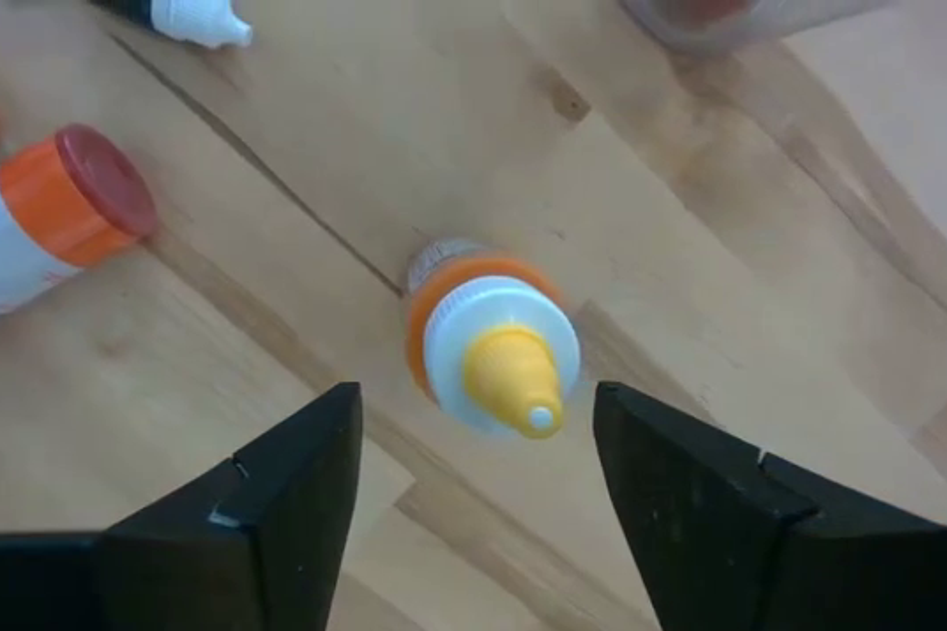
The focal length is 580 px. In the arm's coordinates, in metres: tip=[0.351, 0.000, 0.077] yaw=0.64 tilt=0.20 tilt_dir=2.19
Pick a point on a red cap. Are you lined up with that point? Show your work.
Red cap: pixel (106, 179)
Where the gripper would land: (493, 415)
Offset right in the image ~ -0.104 m
Offset up in the image ~ 0.049 m
Image right, in the arm's axes = (cos(yaw), sin(yaw)) = (cos(0.64), sin(0.64)) = (0.802, 0.597)
Image up, in the arm's axes = (-sin(yaw), cos(yaw)) = (-0.597, 0.802)
Move = offset right * image right + offset up * image up = -0.104 * (0.802, 0.597) + 0.049 * (-0.597, 0.802) = (-0.113, -0.023) m
Goal = tip + move = (0.351, 0.000) + (-0.113, -0.023) = (0.238, -0.023) m
Distance to move = sqrt((-0.113)**2 + (-0.023)**2) = 0.115 m
Lined up (within 0.02 m)? 0.115 >= 0.02, so no
